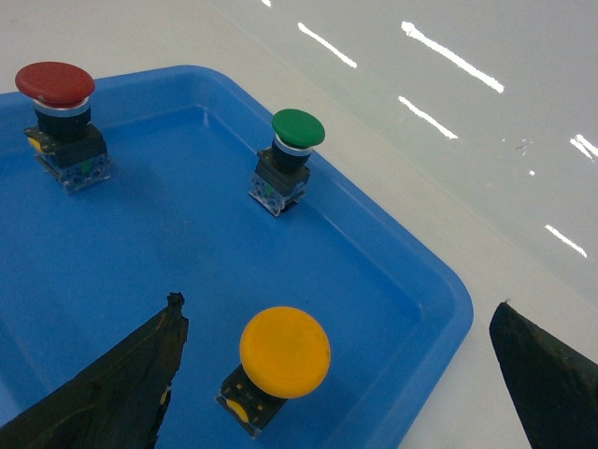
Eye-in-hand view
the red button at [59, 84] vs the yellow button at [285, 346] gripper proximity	The yellow button
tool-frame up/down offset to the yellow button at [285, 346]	46 mm down
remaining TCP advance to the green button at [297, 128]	178 mm
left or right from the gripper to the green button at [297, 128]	Left
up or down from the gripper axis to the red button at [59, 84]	Up
